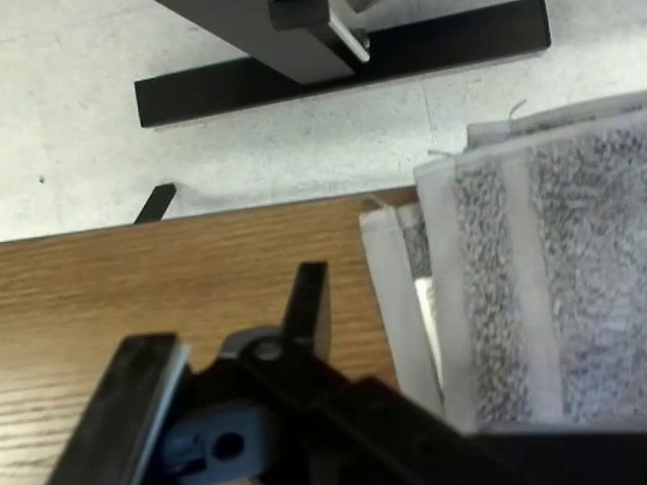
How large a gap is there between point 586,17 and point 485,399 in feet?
2.503

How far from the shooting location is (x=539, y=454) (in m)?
0.089

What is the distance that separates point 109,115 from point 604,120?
96.1cm

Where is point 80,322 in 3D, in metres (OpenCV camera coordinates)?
(-0.093, 0.031, 0.263)

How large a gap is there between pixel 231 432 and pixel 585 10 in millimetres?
866

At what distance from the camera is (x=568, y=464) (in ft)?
0.285

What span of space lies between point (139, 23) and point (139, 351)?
100.5 centimetres

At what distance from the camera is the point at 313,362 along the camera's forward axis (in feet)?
0.372

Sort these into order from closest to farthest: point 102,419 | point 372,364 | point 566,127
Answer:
point 102,419 < point 566,127 < point 372,364

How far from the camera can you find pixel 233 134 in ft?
3.236

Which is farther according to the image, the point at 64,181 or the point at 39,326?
the point at 64,181

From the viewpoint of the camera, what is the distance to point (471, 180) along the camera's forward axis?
212mm

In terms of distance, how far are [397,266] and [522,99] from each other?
709 mm

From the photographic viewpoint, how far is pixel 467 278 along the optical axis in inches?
8.45

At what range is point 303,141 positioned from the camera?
37.59 inches

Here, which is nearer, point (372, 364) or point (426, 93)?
point (372, 364)

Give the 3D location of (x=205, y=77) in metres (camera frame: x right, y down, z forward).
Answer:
(-0.169, -0.241, 0.948)

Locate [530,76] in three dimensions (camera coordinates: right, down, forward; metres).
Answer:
(0.283, -0.228, 0.847)

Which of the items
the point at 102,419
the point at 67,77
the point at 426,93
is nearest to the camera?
the point at 102,419

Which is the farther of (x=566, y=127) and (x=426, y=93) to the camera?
(x=426, y=93)

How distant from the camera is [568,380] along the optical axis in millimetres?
206

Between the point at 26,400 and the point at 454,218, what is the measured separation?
0.186 meters

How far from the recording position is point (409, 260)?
0.722 ft
